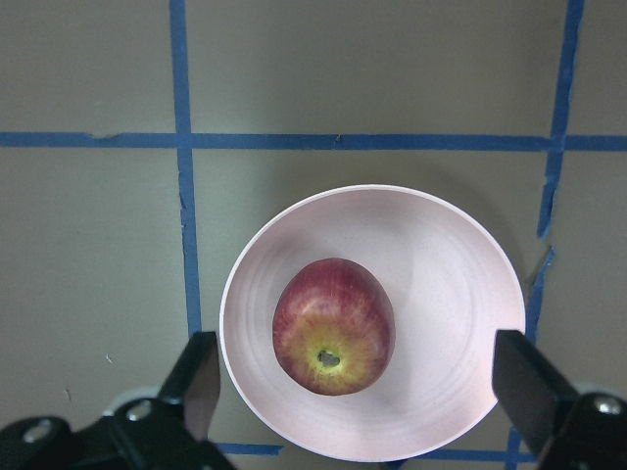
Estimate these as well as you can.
Query: Tell me if the spot at pixel (x=486, y=278) is nearer to the camera than 60cm. Write 1 for yes and 0 for no.
Result: 1
Query: How far back from the lens is the spot at pixel (x=441, y=330)? I need it in cm. Tell me briefly.
Result: Estimated at 31.9cm.
Query: How far does the camera sit from the spot at pixel (x=415, y=167)? I need it in cm. Tell me briefly.
Result: Roughly 29.7cm from the viewpoint.
Query: Tell me the distance between the camera and the spot at pixel (x=168, y=358). I need it in cm. Tell me briefly.
Result: Somewhere near 33.8cm.
Query: Is the spot at pixel (x=110, y=401) less than 50cm from the camera? Write 1 for yes and 0 for no.
Result: 1
